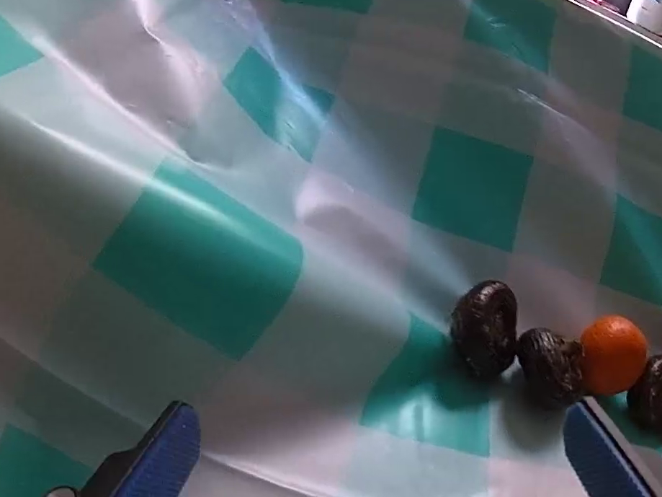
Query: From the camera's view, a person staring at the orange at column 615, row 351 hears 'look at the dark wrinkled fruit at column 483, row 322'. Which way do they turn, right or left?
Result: left
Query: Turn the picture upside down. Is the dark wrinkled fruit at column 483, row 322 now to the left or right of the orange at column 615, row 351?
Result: right
